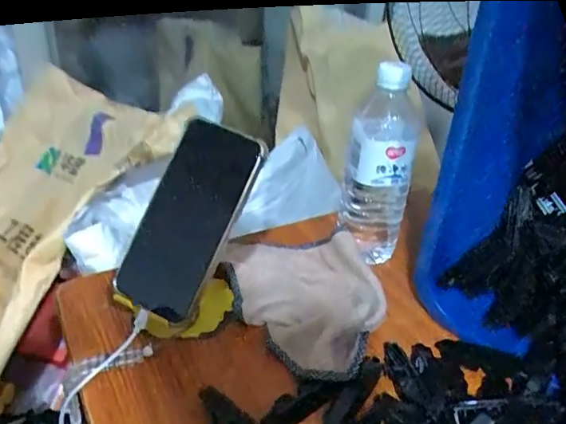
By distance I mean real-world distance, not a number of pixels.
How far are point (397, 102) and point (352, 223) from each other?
135mm

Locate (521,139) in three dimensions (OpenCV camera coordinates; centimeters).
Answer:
(21.2, -6.4, 44.6)

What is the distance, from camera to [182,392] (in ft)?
1.341

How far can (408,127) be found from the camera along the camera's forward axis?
19.84 inches

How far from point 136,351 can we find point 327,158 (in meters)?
0.778

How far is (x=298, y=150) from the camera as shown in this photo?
87.2 cm

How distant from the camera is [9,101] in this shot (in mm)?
1150

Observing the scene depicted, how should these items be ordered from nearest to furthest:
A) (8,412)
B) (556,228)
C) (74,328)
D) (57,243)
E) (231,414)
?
1. (231,414)
2. (74,328)
3. (556,228)
4. (57,243)
5. (8,412)

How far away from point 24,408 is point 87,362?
15.19 inches

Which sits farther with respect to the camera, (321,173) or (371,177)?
(321,173)

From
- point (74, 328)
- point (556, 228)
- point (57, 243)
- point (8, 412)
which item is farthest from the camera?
point (8, 412)

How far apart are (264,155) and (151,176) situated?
0.402 metres

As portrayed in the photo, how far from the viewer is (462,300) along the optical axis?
0.483 meters

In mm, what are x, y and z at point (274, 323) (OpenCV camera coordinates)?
(-8, 99, 445)

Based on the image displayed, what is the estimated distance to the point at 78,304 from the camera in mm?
474

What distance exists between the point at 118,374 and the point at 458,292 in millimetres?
318

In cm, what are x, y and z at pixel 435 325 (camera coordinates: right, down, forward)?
(15.4, 11.5, 50.8)

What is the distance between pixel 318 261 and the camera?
52.8 cm

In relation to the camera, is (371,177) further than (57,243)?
No

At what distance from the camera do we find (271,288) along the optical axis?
1.575 ft

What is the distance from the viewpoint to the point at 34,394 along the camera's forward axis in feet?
2.283

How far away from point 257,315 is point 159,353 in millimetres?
90

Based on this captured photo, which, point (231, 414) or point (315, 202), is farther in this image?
point (315, 202)
